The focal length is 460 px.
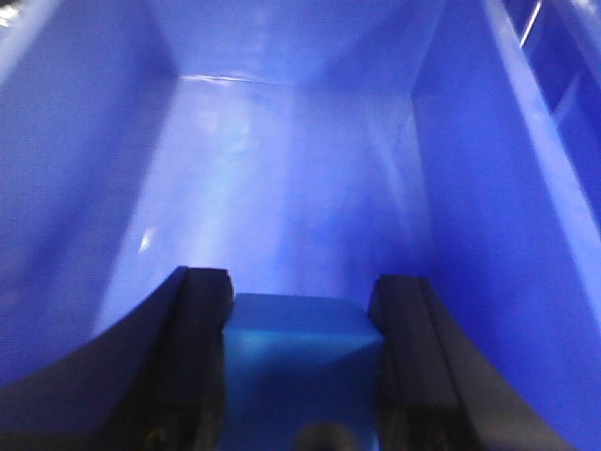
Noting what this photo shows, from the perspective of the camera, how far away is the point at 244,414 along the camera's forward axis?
0.09 meters

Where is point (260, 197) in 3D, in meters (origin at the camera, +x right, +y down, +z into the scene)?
(-0.028, -0.007, 0.450)

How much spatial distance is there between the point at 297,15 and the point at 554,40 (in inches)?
9.65

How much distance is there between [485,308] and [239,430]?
261 millimetres

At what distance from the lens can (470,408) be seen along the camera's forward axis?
69 millimetres

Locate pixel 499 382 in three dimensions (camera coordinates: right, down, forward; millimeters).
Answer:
(34, 29, 76)

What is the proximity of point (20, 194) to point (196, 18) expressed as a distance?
28.4 cm

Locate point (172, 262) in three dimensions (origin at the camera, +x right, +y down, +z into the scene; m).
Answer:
(-0.100, 0.049, 0.397)

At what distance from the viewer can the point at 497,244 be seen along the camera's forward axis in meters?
0.31

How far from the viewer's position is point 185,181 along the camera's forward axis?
456 mm

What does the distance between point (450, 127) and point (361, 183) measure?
100 mm

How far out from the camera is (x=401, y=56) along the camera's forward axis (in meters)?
0.52

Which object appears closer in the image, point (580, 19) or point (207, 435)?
point (207, 435)

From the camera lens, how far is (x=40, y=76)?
12.87 inches

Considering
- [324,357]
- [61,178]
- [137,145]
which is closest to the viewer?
[324,357]

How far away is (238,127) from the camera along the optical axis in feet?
1.67

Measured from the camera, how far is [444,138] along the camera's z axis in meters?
0.43

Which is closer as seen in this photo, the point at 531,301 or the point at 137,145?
the point at 531,301

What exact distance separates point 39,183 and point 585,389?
0.35 metres

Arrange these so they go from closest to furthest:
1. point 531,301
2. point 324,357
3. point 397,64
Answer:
point 324,357, point 531,301, point 397,64

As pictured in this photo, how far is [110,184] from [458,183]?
12.43 inches

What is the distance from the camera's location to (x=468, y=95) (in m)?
0.38

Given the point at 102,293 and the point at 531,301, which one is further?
the point at 102,293
